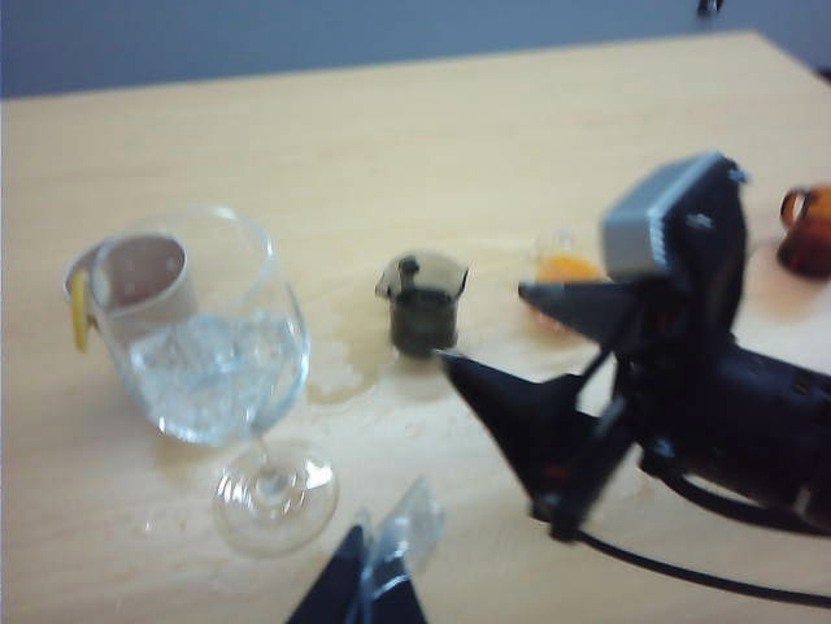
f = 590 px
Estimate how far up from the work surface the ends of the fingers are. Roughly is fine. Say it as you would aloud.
Twenty-five centimetres.

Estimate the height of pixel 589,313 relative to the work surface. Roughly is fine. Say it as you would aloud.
Fourteen centimetres.

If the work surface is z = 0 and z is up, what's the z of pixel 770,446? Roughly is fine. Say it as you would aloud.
Sixteen centimetres.

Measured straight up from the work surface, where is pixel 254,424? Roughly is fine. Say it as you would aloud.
Thirteen centimetres.

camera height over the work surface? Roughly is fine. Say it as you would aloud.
Thirty-five centimetres.

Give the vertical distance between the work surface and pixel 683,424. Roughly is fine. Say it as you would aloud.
Fifteen centimetres.

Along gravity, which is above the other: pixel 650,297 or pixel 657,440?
Pixel 650,297.

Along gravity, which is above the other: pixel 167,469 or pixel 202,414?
Pixel 202,414.

